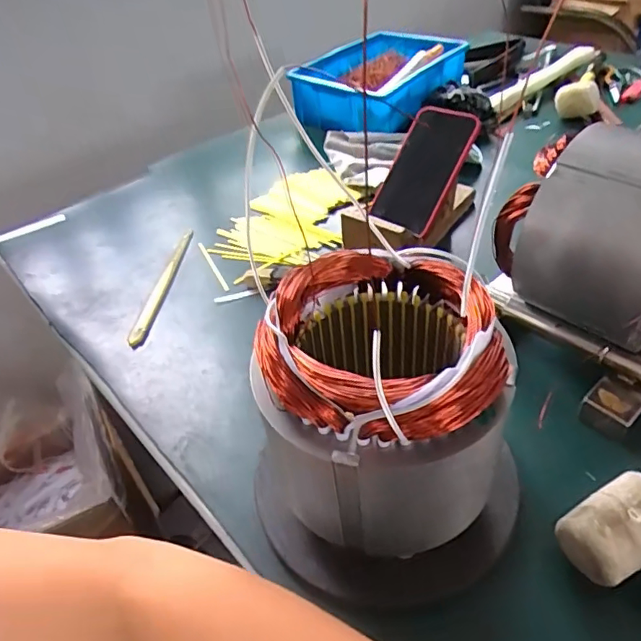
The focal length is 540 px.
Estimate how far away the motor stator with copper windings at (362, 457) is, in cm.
34.4
